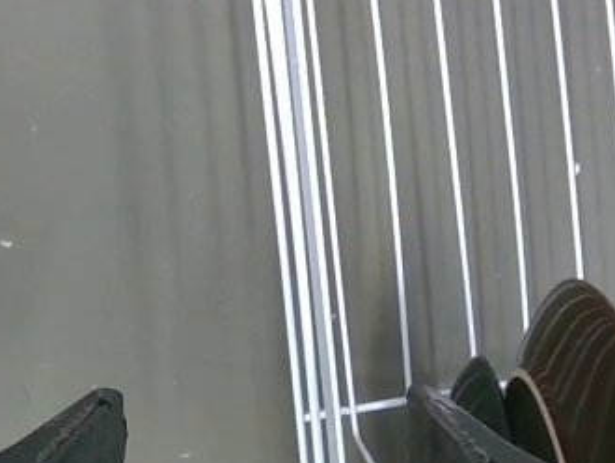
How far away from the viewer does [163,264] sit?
1.031ft

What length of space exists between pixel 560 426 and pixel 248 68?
20.3cm

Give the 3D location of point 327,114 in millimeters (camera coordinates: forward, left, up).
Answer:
(340, -8, 52)

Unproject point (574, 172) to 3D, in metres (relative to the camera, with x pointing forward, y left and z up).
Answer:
(0.377, -0.133, 0.028)

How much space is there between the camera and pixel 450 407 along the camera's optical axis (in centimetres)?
12.8

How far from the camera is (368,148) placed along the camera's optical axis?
34.5cm

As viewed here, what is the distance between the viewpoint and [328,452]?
33.2cm

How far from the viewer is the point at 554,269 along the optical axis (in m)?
0.371

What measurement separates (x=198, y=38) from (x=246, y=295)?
11.4 cm

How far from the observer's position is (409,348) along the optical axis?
346mm

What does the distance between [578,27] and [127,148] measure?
231 mm

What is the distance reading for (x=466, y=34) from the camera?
363 mm

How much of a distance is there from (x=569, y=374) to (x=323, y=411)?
0.479ft

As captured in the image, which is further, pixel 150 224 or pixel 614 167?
pixel 614 167

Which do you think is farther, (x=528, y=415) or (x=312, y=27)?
(x=312, y=27)

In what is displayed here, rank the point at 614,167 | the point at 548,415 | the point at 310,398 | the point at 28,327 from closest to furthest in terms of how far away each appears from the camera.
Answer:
1. the point at 548,415
2. the point at 28,327
3. the point at 310,398
4. the point at 614,167

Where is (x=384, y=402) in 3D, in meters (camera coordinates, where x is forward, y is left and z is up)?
(0.341, -0.036, -0.081)

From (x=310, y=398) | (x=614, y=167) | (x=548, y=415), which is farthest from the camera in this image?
(x=614, y=167)

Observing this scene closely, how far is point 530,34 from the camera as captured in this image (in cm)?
37.3

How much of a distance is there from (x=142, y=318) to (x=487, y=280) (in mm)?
167

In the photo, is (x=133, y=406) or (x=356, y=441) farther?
(x=356, y=441)

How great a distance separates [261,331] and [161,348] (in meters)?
0.046

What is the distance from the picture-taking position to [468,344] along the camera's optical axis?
355 millimetres
